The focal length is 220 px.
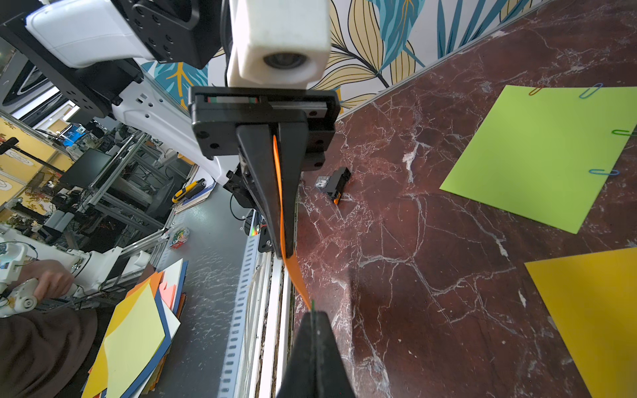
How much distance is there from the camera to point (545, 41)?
15.37 inches

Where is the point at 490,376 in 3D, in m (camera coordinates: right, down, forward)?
(0.175, 0.166, 0.220)

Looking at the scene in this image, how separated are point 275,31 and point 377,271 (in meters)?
0.318

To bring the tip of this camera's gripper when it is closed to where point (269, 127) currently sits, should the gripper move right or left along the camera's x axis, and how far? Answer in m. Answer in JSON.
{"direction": "left", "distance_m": 0.029}

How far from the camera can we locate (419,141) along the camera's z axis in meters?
0.422

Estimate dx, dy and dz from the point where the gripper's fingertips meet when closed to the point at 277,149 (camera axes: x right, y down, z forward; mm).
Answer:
(-23, -78, 47)

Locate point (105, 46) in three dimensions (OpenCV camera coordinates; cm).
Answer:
(-22.7, -15.2, 24.4)

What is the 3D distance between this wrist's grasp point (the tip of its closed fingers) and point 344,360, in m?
0.254

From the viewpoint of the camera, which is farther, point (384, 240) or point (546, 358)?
point (384, 240)

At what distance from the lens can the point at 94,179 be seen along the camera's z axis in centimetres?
170.7

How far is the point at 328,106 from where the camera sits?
16.5cm

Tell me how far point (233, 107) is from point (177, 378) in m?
0.510

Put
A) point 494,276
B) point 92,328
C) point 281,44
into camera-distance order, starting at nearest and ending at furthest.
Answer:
point 281,44
point 494,276
point 92,328

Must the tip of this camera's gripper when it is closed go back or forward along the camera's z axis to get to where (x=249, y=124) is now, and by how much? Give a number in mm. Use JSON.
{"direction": "forward", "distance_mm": 43}

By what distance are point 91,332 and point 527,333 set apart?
1126 mm

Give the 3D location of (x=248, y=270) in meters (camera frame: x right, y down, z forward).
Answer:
(-0.137, 0.148, 0.476)

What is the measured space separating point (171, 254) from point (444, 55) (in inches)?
36.56

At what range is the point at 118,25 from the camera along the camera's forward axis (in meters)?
0.212

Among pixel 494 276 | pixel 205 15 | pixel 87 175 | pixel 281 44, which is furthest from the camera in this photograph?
pixel 87 175

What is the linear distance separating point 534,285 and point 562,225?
0.073m

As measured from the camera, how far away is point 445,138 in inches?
15.60

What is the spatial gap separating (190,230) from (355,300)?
1.922 ft

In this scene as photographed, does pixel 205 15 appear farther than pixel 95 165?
No

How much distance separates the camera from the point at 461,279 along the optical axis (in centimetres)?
27.4

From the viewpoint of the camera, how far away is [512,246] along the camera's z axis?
0.265 m

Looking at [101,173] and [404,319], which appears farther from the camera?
[101,173]

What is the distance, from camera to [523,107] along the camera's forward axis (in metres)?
0.347
